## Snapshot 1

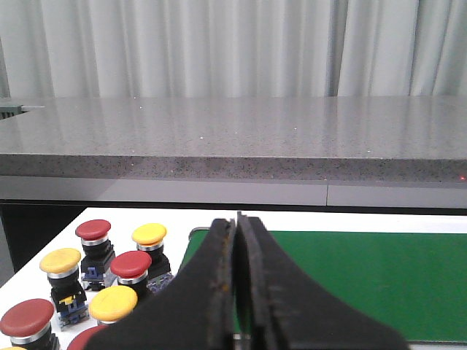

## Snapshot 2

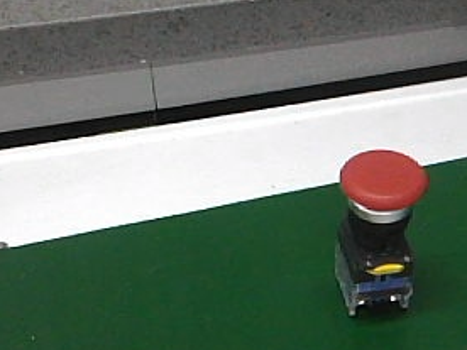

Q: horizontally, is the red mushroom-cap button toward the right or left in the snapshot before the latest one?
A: Left.
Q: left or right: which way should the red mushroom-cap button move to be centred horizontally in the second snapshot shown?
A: Left.
